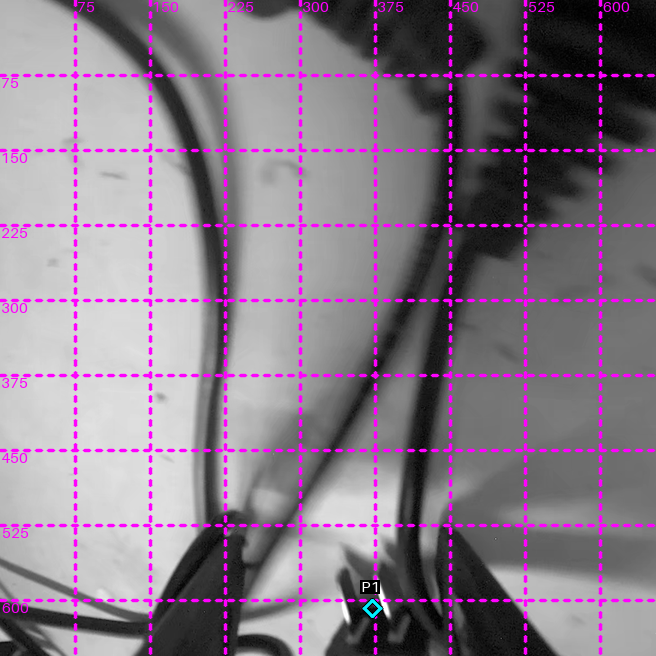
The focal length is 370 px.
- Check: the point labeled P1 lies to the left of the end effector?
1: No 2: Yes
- 1: No
